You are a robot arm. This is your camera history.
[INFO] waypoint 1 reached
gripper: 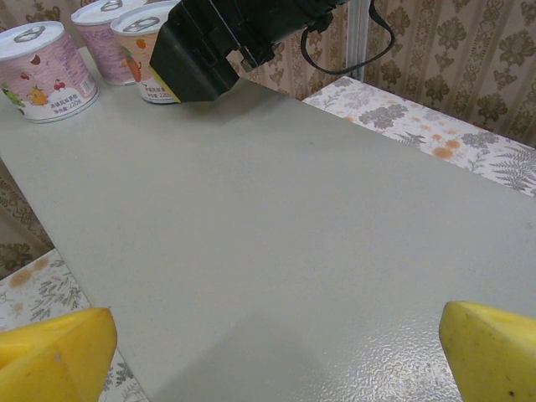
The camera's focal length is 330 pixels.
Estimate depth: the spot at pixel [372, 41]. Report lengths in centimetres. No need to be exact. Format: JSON {"answer_cm": 92}
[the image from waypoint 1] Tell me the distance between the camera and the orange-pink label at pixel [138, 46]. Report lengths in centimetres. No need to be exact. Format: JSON {"answer_cm": 25}
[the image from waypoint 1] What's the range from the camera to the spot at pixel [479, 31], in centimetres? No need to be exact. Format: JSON {"answer_cm": 70}
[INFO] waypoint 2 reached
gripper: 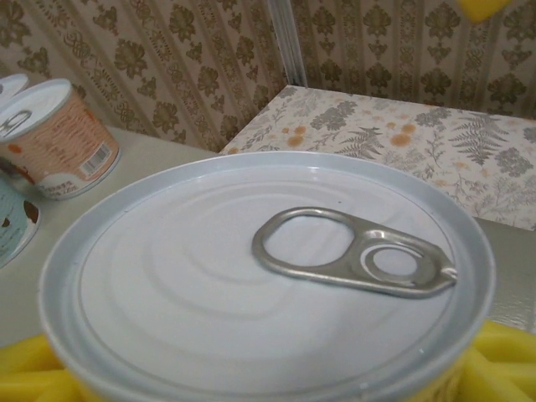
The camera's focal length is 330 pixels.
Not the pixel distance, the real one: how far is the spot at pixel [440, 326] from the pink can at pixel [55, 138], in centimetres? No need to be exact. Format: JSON {"answer_cm": 26}
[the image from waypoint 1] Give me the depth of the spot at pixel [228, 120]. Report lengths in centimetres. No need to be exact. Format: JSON {"answer_cm": 27}
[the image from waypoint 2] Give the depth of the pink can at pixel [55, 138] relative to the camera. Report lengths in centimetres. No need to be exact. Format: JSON {"answer_cm": 23}
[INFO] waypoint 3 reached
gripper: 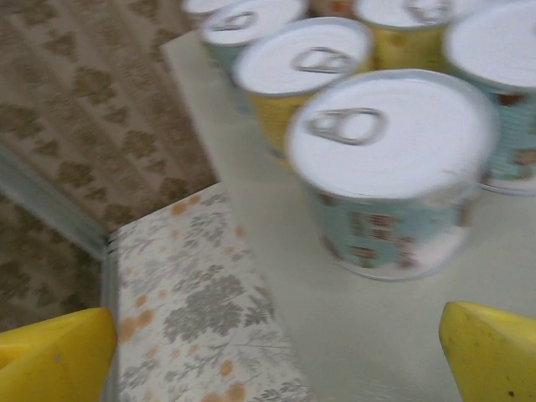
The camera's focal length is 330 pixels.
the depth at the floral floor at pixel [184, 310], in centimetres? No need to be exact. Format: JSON {"answer_cm": 57}
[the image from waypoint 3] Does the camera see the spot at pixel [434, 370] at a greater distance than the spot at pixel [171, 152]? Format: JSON {"answer": false}
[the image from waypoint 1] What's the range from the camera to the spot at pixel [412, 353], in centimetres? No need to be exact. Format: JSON {"answer_cm": 13}
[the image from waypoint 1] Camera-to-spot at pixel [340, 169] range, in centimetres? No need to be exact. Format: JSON {"answer_cm": 21}
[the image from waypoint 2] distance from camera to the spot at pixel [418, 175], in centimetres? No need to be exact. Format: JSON {"answer_cm": 62}
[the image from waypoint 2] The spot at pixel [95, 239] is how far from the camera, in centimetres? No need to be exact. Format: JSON {"answer_cm": 11}
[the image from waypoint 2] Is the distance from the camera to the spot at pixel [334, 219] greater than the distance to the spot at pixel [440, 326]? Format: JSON {"answer": true}
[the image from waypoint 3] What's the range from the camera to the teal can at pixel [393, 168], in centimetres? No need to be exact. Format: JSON {"answer_cm": 12}
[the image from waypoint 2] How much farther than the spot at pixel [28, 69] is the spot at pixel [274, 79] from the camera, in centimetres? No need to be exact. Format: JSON {"answer_cm": 44}
